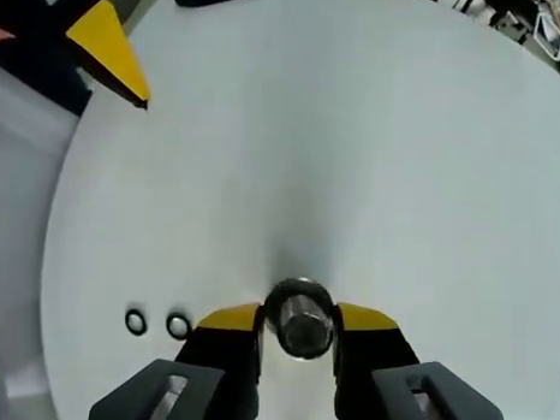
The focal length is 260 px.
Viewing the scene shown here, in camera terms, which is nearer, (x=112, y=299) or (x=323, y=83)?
(x=112, y=299)

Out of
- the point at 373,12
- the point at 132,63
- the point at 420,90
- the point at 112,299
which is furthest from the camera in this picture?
the point at 373,12

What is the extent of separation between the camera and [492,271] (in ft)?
0.453

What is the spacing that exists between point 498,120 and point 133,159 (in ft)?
1.057

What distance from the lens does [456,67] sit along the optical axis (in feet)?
0.588

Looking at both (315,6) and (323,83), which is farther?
(315,6)

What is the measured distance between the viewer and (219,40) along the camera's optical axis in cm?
19.2

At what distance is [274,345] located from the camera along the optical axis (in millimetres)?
137

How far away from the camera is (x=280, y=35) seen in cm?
19.0

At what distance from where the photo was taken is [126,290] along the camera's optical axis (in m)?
0.146

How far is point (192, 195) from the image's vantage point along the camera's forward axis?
0.159 m

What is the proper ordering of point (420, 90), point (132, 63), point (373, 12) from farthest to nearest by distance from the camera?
1. point (373, 12)
2. point (420, 90)
3. point (132, 63)

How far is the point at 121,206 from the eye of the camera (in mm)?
160

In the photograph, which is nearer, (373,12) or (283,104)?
(283,104)

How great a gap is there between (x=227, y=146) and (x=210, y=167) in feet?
0.061

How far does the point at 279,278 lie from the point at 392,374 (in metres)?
0.095

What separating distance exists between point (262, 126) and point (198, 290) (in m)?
0.115

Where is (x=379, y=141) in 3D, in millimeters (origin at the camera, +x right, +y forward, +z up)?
(69, 163, 47)

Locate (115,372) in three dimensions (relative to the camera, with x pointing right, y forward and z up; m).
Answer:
(-0.123, 0.132, -0.123)

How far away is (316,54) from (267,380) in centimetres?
24.3

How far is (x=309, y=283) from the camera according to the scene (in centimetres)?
12.7

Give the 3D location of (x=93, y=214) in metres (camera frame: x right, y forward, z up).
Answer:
(-0.145, 0.160, -0.006)

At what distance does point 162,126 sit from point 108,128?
60 millimetres
